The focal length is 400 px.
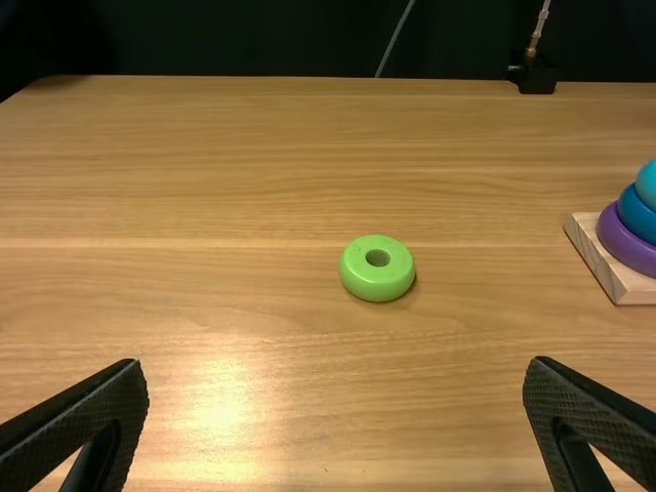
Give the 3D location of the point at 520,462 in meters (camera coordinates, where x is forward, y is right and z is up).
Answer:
(0.197, 0.093, -0.109)

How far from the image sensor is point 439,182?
378 millimetres

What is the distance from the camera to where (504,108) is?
1.661ft

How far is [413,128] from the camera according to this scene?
1.509 ft

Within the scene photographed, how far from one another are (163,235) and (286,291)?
0.118 metres

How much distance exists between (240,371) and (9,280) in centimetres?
18.8

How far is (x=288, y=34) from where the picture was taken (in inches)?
21.57

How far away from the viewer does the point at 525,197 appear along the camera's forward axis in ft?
1.197

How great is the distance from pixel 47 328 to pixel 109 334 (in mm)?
41

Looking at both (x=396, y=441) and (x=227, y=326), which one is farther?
(x=227, y=326)

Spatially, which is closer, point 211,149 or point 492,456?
point 492,456

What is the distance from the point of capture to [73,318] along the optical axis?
25.8 cm

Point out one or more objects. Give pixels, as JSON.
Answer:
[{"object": "dark blue ring", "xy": [638, 217]}]

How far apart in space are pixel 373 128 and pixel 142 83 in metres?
0.332

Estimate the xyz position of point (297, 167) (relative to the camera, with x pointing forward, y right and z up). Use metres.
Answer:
(0.395, -0.033, 0.075)

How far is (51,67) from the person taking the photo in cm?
56.4

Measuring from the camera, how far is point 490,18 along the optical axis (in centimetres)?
54.4

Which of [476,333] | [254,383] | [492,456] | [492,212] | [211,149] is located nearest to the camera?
[492,456]
